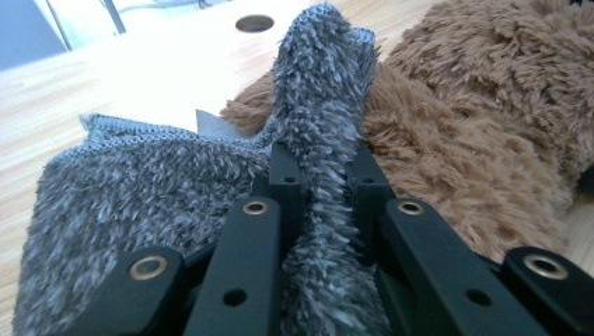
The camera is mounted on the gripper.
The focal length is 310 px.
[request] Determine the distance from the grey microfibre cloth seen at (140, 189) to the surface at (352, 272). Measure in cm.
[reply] 7.5 cm
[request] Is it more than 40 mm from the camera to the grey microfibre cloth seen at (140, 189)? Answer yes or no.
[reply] Yes
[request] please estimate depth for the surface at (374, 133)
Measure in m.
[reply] 0.153 m
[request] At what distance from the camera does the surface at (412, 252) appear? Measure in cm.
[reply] 6.0 cm
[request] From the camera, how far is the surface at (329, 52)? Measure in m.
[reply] 0.100 m
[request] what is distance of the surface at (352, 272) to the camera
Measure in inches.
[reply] 3.2 in
